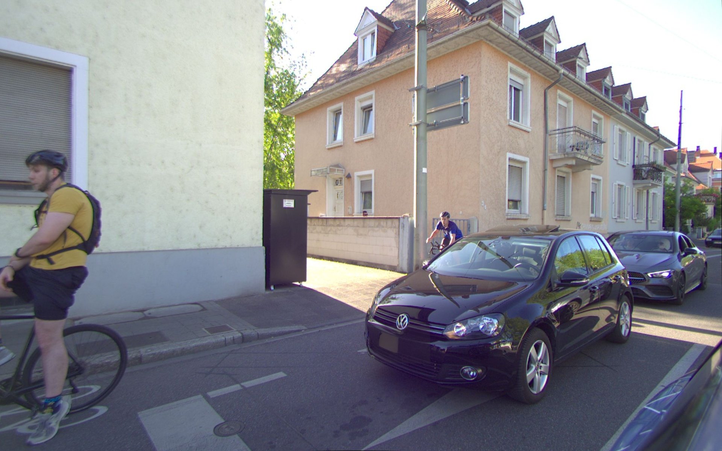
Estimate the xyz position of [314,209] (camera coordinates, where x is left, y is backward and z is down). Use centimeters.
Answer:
(215, -1948, -59)

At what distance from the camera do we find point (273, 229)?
7.41 metres

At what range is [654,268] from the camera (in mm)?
7114

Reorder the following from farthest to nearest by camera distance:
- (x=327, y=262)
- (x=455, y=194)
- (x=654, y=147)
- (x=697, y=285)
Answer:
1. (x=654, y=147)
2. (x=455, y=194)
3. (x=327, y=262)
4. (x=697, y=285)

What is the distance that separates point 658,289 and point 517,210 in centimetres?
725

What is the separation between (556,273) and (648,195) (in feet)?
88.8

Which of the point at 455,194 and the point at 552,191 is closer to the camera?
the point at 455,194

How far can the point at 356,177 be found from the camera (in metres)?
16.9

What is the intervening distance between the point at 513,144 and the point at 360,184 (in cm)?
656

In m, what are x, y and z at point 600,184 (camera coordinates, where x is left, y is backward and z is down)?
(-12.90, -19.72, -1.85)

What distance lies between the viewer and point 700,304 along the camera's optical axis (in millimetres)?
7017

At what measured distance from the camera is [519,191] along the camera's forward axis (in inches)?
558

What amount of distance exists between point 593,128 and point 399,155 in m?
10.9

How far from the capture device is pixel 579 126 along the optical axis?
575 inches

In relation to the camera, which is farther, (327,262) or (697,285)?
(327,262)

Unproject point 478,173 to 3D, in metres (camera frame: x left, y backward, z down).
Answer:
(-3.98, -12.21, -1.49)

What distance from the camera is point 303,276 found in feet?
29.0

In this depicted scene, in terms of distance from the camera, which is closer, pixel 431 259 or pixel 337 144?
pixel 431 259

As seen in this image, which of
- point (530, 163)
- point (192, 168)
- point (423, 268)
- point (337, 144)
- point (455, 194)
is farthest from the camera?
point (337, 144)

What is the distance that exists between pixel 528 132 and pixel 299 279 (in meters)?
10.9

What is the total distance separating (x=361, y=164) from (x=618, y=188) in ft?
50.2

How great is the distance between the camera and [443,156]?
519 inches

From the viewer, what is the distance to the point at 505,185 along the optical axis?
13130mm
